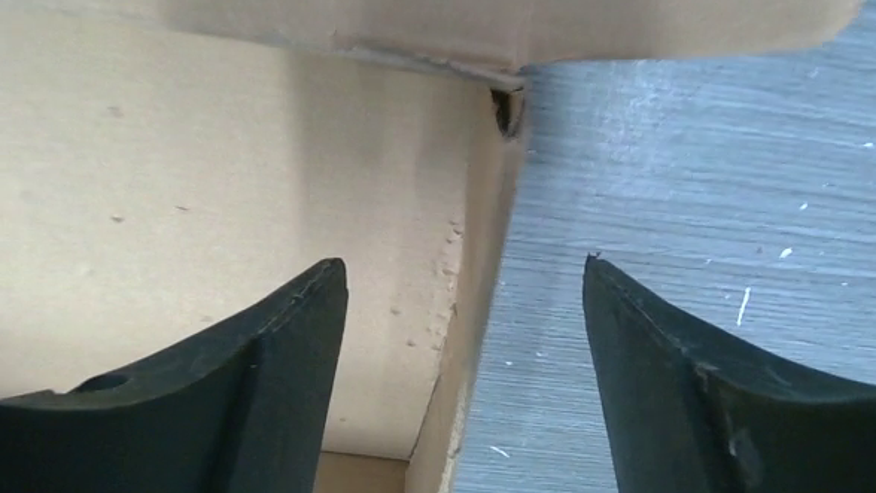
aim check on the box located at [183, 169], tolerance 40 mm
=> Nope
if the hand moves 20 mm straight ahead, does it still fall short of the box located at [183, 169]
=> Yep
